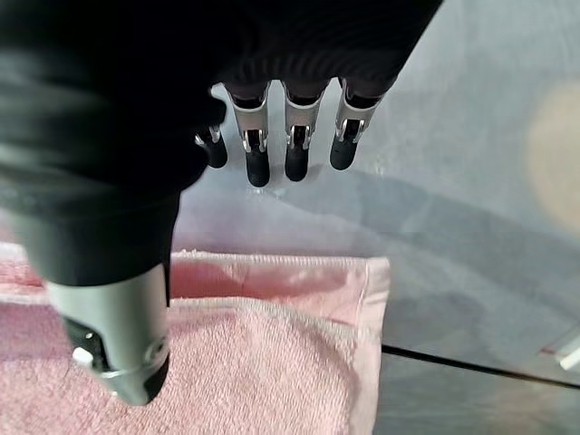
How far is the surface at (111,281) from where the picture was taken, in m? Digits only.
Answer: 0.065
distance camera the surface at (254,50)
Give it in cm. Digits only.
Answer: 6.9
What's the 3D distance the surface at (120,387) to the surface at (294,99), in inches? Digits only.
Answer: 4.4
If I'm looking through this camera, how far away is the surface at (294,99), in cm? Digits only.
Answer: 11.1
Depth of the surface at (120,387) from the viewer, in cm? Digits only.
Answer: 7.9
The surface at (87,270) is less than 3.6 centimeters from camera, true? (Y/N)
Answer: N
